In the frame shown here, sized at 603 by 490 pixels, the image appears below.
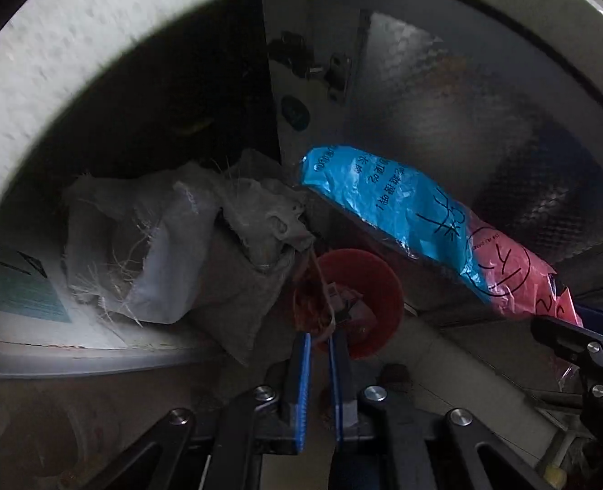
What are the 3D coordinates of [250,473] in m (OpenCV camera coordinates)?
(-0.012, 0.049, 0.044)

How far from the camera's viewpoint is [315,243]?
664mm

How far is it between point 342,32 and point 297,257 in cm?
54.7

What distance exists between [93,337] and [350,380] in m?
0.268

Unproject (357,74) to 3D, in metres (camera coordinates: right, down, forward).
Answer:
(0.048, -0.154, 0.212)

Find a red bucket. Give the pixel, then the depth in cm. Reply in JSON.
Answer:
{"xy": [375, 298], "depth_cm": 61.6}

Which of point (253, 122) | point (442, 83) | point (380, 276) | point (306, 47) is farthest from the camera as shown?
point (380, 276)

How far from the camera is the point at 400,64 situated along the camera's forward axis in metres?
0.175

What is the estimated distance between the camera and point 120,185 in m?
0.286

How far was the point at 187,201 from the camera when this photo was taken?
25.4 cm

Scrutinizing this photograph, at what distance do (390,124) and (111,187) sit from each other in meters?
0.329

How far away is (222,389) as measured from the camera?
663 mm

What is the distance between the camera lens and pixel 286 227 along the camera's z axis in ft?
1.874

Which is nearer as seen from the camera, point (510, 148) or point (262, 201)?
point (510, 148)

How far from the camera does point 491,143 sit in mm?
177

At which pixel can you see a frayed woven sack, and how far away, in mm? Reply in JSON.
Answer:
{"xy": [164, 243], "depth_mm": 267}

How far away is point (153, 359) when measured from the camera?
29.8 cm

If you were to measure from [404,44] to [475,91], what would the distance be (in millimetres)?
62

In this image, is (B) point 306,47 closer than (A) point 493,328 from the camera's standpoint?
Yes
